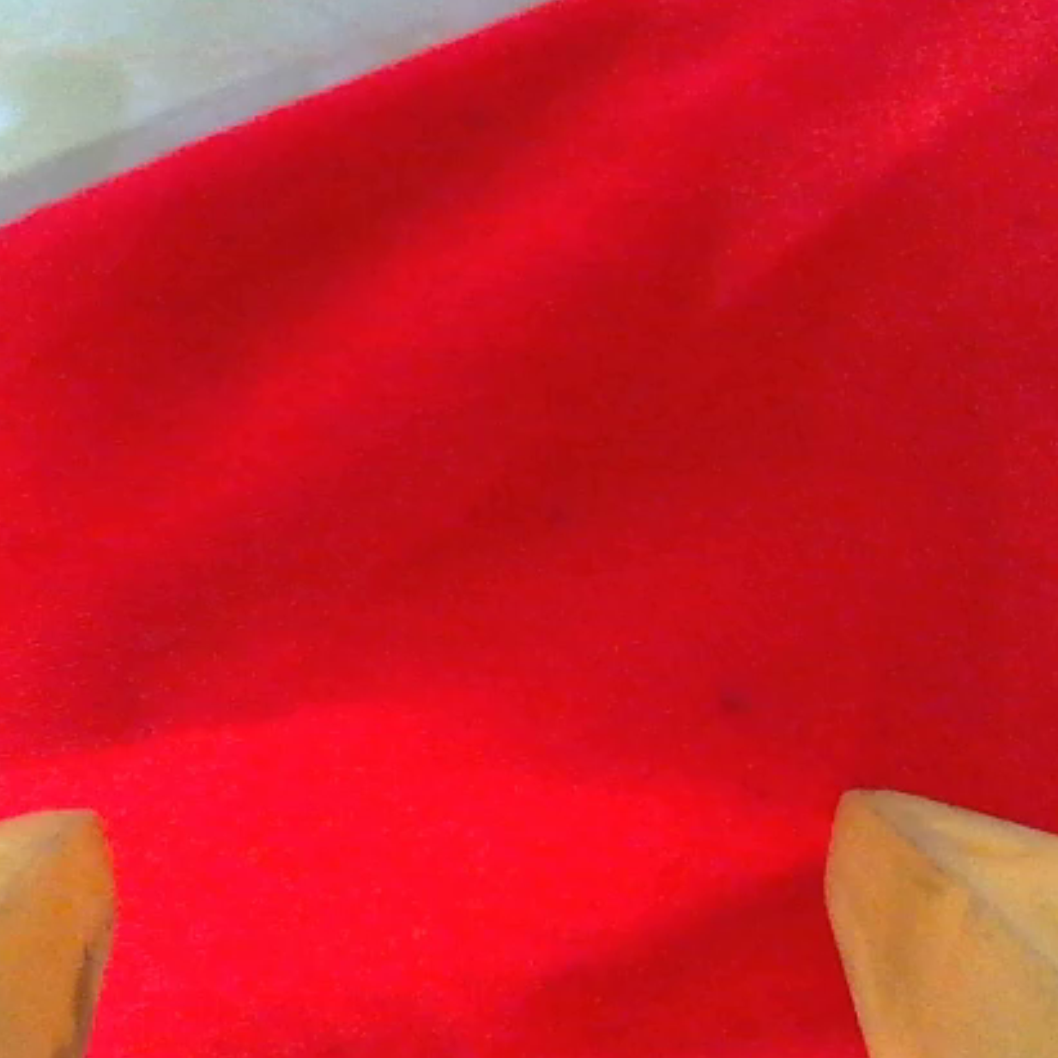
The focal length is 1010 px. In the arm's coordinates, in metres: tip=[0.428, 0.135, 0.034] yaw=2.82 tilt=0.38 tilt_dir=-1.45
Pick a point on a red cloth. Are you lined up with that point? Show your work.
Red cloth: pixel (686, 410)
Where the gripper would land: (491, 782)
Error right in the picture ~ 0.021 m
Error up in the picture ~ 0.040 m
Picture right, in the arm's axes = (cos(yaw), sin(yaw)) = (cos(2.82), sin(2.82)) = (-0.949, 0.316)
Picture up, in the arm's axes = (-sin(yaw), cos(yaw)) = (-0.316, -0.949)
Move = error right * picture right + error up * picture up = 0.021 * (-0.949, 0.316) + 0.040 * (-0.316, -0.949) = (-0.033, -0.031) m
New position = tip + move = (0.428, 0.135) + (-0.033, -0.031) = (0.395, 0.104) m
Length of the move = sqrt((-0.033)**2 + (-0.031)**2) = 0.045 m
Lined up (within 0.02 m)? 0.045 >= 0.02, so no
